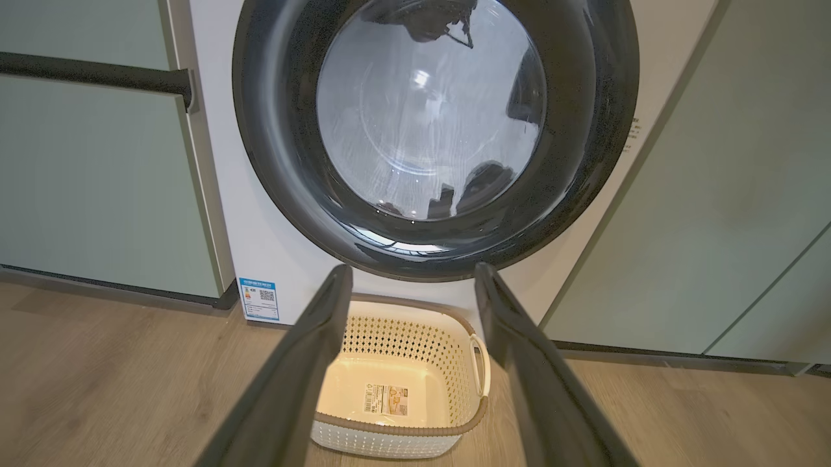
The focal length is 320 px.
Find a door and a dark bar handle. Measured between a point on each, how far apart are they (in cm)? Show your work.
Door: pixel (583, 162), depth ≈ 40.4 cm
Dark bar handle: pixel (97, 74), depth ≈ 39.4 cm
Offset in the image plane ≈ 64.6 cm
Depth offset = 40.4 - 39.4 = 1.0 cm
Straight-line distance = √(offset in the image plane² + depth offset²) = √(64.6² + 1.0²) = 64.6 cm
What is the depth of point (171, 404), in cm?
53.7
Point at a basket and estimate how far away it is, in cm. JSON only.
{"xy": [402, 388], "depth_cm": 61.4}
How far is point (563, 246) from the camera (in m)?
0.53
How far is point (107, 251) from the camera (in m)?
0.56
